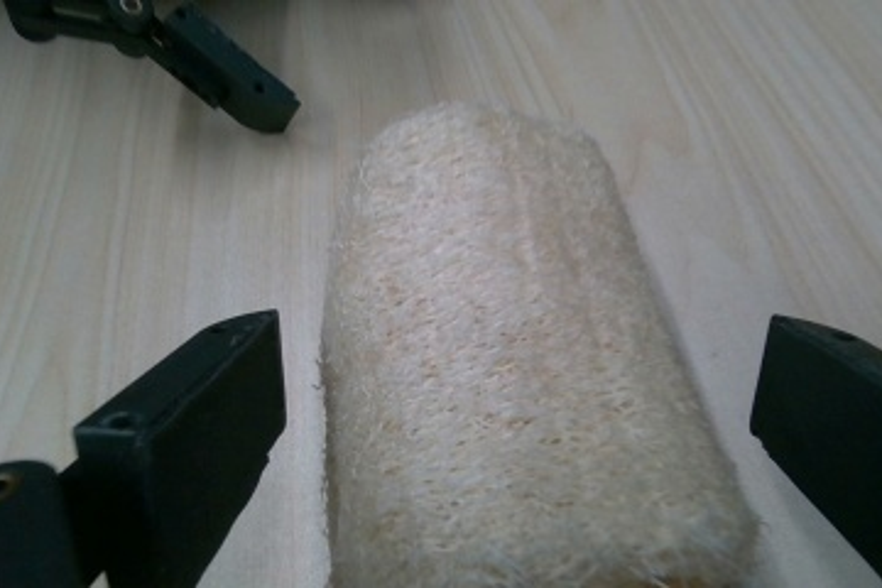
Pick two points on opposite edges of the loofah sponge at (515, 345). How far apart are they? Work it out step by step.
Actual size ≈ 5.5 cm
Edge pixels: (324, 345), (674, 345)
Apparent size = 674 - 324 = 350 px
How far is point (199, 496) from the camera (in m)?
0.07
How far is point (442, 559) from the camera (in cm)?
6.1
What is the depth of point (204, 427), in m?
0.07
